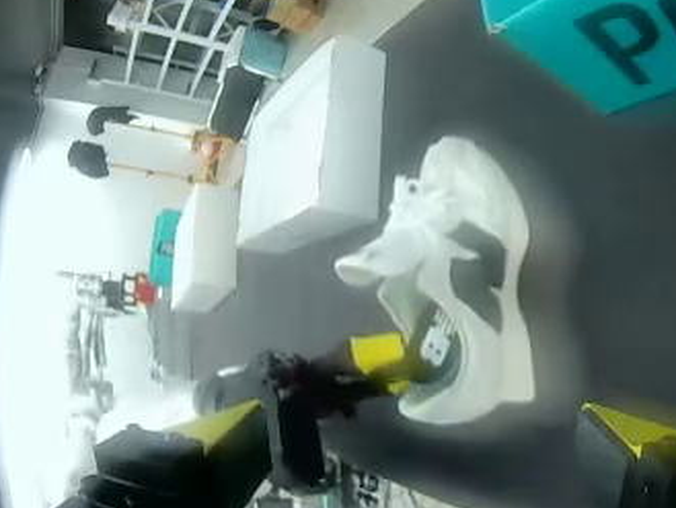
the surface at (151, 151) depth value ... 4517 mm.
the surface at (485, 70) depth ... 459 mm.
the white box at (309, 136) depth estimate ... 633 mm.
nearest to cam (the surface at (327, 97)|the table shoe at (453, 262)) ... The table shoe at (453, 262).
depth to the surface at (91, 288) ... 1601 mm.
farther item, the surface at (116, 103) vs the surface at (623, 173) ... The surface at (116, 103).
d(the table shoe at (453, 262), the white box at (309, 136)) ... 353 mm.
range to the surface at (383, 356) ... 349 mm.
